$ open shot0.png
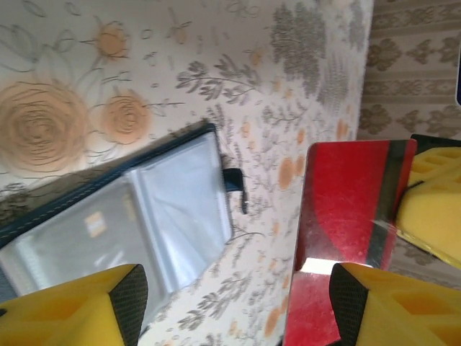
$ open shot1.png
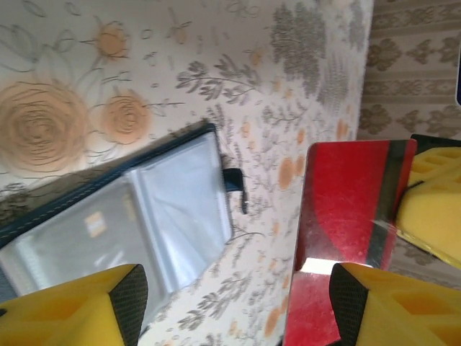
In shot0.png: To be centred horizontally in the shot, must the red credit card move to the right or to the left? Left.
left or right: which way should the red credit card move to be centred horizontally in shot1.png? Left.
